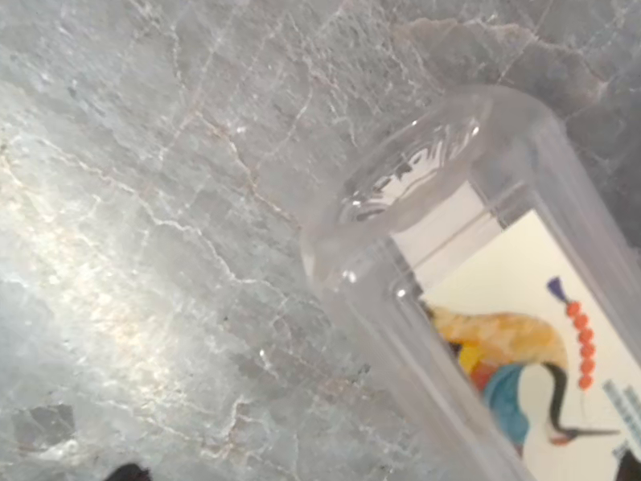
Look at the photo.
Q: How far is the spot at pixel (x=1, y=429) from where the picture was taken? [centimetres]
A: 18.5 centimeters
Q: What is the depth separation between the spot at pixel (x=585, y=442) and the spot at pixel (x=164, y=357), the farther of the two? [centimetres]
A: 6.6 centimeters
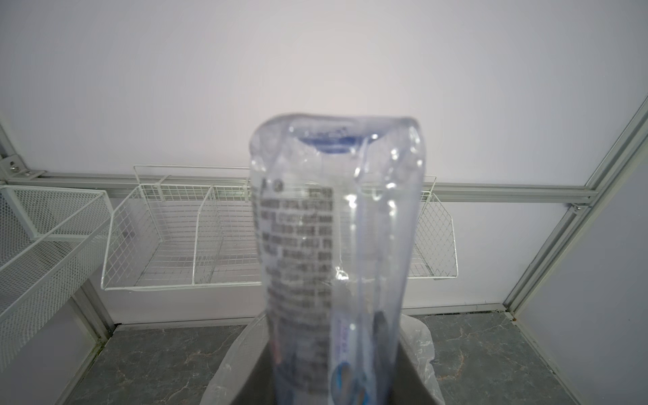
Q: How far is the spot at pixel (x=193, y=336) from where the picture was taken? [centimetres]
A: 57.8 centimeters
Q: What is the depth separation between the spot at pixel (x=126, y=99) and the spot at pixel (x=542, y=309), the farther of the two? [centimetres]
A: 30.8 centimeters
